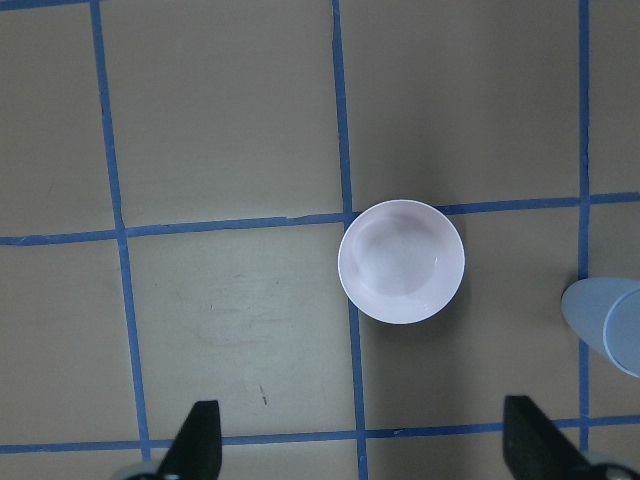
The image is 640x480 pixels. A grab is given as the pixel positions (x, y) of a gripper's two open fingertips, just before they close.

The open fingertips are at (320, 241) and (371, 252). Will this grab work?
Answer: Yes

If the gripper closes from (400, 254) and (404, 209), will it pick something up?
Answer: No

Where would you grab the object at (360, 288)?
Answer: [[419, 266], [462, 291]]

